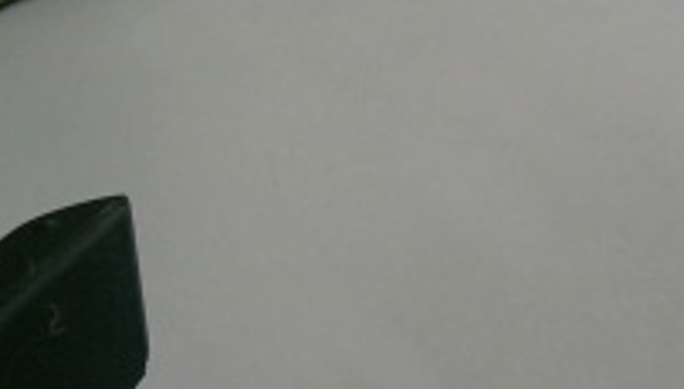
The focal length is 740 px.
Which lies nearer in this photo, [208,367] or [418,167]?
[208,367]

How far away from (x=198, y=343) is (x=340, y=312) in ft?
0.160

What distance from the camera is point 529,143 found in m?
0.279

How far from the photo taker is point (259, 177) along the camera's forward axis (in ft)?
0.964

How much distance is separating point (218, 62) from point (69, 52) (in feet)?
0.246

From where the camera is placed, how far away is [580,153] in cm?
27.2

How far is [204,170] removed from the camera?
300 mm

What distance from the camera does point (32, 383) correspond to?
7.2cm

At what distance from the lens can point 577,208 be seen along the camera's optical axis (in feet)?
0.848

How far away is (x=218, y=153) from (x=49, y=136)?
78 mm

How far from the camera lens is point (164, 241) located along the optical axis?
0.284m

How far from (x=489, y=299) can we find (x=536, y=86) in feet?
0.326

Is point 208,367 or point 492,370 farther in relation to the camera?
point 208,367

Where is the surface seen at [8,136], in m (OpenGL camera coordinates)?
(-0.141, 0.025, -0.332)

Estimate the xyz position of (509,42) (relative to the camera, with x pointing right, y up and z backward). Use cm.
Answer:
(7.3, 6.6, -31.3)

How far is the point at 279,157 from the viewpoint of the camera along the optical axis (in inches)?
11.74

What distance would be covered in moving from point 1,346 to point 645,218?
0.228 meters

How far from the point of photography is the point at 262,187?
29.1cm

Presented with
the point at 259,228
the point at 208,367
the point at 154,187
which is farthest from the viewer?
the point at 154,187

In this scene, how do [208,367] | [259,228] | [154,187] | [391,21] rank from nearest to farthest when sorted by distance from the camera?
[208,367] < [259,228] < [154,187] < [391,21]

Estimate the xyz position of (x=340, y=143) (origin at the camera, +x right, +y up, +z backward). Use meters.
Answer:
(0.000, 0.020, -0.297)

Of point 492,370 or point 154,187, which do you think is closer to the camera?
point 492,370

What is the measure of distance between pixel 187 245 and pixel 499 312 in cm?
11.7
